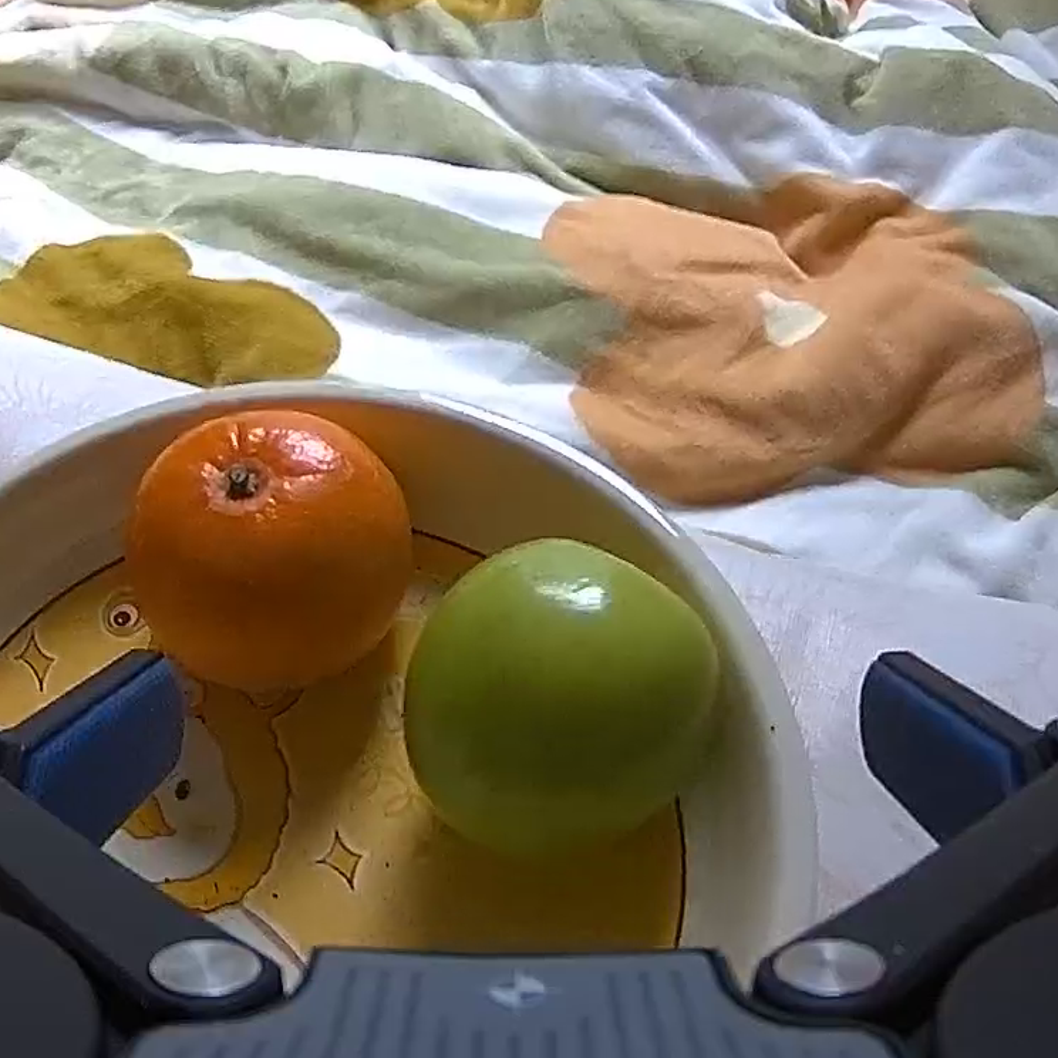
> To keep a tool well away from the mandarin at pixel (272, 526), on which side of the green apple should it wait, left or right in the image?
right
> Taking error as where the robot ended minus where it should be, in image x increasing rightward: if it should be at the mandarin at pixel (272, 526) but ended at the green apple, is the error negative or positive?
positive
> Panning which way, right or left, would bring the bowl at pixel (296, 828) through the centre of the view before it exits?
left
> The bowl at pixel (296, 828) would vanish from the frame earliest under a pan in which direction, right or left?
right
